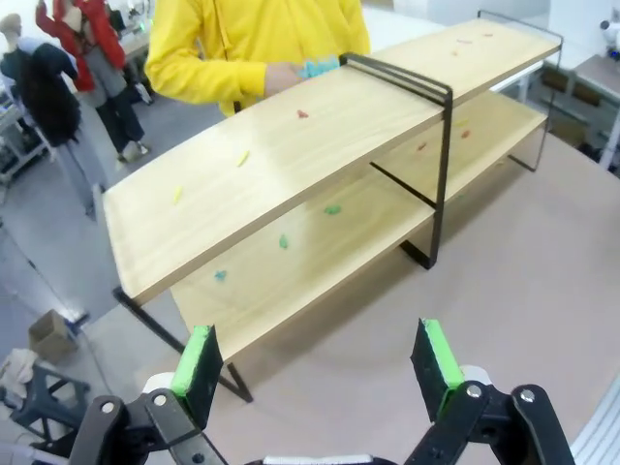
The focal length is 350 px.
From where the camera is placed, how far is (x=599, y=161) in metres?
1.80

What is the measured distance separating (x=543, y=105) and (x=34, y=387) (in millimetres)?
3591

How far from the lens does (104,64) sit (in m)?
2.28

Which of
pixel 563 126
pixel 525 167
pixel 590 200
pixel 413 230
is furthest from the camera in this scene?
pixel 563 126

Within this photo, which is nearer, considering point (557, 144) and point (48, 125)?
point (557, 144)

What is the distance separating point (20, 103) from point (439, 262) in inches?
102.30

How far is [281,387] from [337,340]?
12.4 cm

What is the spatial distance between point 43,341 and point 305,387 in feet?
5.90

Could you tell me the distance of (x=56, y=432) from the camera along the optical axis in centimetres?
132.3

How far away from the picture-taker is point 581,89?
234.2 cm

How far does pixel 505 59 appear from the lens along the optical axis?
0.45m

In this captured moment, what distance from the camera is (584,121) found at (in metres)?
2.17

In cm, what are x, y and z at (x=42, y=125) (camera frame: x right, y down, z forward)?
(-184.2, -77.1, 182.2)

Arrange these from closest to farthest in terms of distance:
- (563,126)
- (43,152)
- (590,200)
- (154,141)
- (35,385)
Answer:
(590,200)
(35,385)
(563,126)
(154,141)
(43,152)

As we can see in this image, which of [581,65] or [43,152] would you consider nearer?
[581,65]

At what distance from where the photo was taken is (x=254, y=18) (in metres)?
0.69

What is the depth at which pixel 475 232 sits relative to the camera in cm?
66.9

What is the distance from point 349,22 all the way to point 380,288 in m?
0.71

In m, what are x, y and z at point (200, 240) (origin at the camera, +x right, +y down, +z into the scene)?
(-0.102, 0.003, 0.314)

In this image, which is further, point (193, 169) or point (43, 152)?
point (43, 152)

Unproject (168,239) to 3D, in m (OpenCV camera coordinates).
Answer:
(-0.138, 0.002, 0.322)

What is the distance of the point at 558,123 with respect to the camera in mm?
2133

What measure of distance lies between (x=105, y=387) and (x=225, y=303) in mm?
1560
